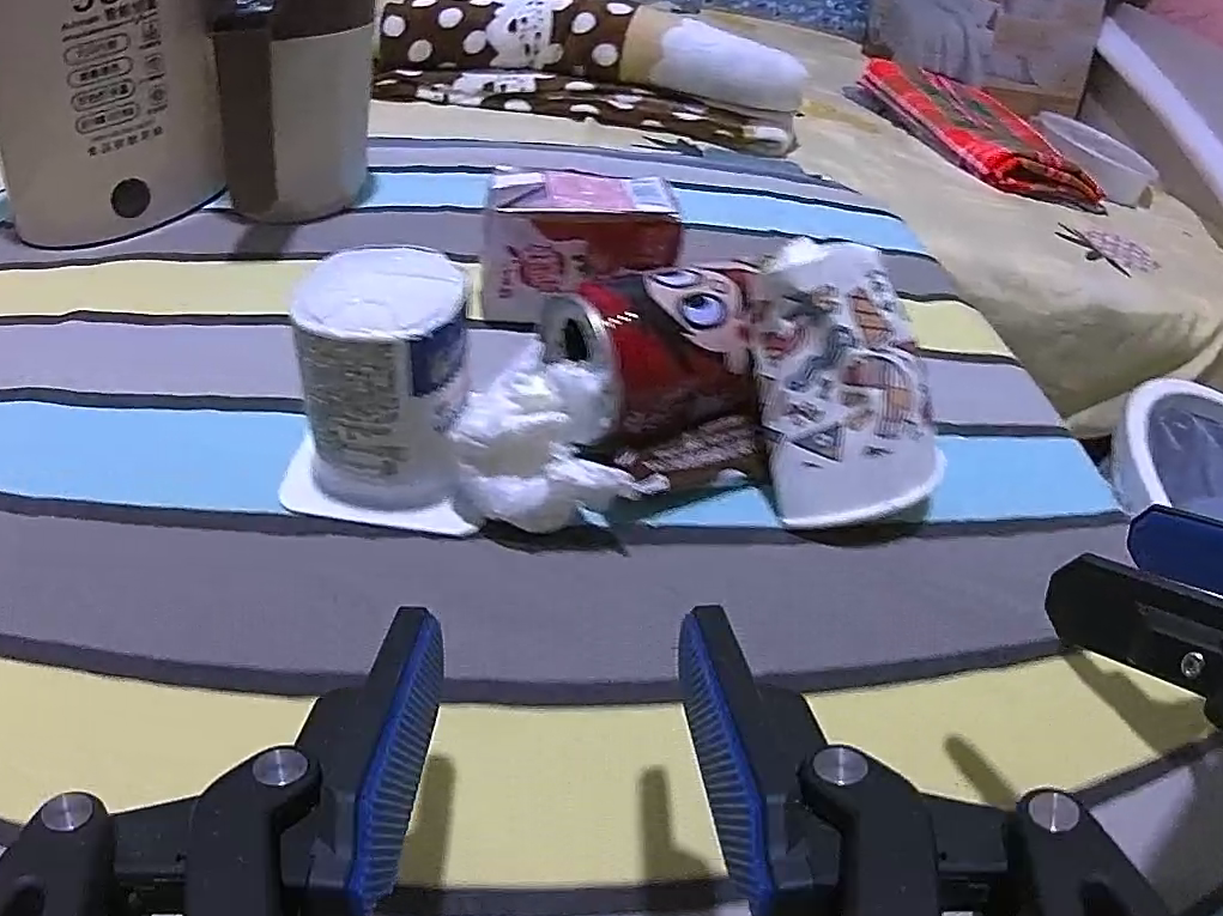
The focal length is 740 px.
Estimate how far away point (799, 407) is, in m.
0.209
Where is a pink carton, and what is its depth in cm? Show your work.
Pixel: (575, 230)
Opposite edges: (483, 247), (682, 247)
Size in pixels = 682 - 483 = 199 px
Real size ~ 7.3 cm
Depth = focal length * real size / size in pixels = 740 * 7.3 / 199 = 27.1 cm
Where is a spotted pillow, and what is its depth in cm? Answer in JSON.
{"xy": [575, 49], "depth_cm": 67.5}
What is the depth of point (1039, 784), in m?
0.152
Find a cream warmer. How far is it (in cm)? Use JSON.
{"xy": [95, 86], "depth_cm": 25.7}
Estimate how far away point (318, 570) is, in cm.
18.5
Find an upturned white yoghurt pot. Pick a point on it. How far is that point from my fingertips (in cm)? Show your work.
Where the fingertips would meet: at (565, 626), depth ~ 13.1 cm
Upturned white yoghurt pot: at (383, 375), depth ~ 17.6 cm
Ahead = object depth - fingertip depth = 17.6 - 13.1 = 4.5 cm
Right of the fingertips ~ -4.4 cm
Down from the fingertips ~ -4.9 cm
Distance = sqrt(ahead**2 + right**2 + down**2) = sqrt(4.5**2 + (-4.4)**2 + (-4.9)**2) = 8.0 cm
